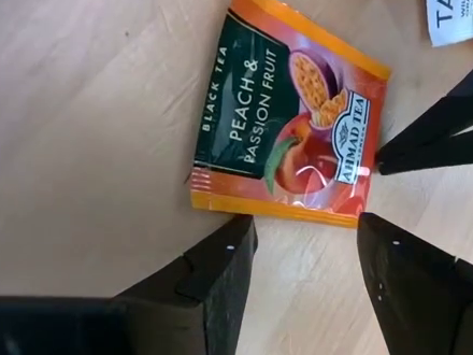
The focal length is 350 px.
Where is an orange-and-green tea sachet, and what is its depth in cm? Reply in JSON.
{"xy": [285, 119], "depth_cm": 10.9}
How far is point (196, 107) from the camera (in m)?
0.094
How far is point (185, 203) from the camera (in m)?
0.094
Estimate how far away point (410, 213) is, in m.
0.156
